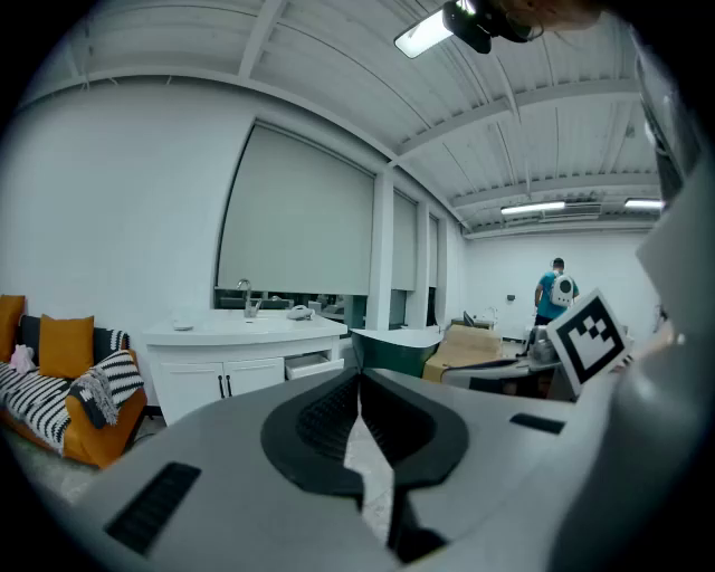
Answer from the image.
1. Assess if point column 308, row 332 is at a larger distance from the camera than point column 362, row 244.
no
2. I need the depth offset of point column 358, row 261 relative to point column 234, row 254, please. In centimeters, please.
80cm, approximately.
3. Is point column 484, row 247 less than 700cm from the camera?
yes
